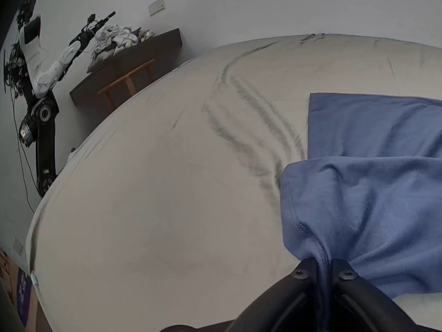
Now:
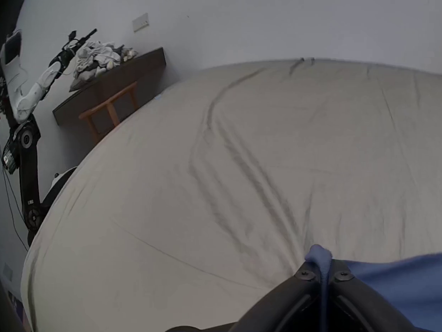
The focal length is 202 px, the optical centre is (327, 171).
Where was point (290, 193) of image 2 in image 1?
[291, 119]
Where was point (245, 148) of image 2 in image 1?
[255, 92]
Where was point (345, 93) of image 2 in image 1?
[351, 57]
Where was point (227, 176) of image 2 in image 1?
[237, 111]
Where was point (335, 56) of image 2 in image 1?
[345, 31]
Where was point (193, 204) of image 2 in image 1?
[204, 131]
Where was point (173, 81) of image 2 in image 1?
[189, 58]
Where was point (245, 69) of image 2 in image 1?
[258, 44]
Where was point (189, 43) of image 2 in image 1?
[204, 23]
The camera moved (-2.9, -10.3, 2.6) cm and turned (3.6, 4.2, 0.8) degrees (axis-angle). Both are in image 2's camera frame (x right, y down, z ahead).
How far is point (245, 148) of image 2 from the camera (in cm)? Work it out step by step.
Match in image 1: (255, 92)
Lens distortion: too large to triangulate
Depth by eye ≈ 39.8 cm
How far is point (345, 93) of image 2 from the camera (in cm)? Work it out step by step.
Match in image 1: (351, 57)
Lens distortion: too large to triangulate
Depth by eye ≈ 64.0 cm
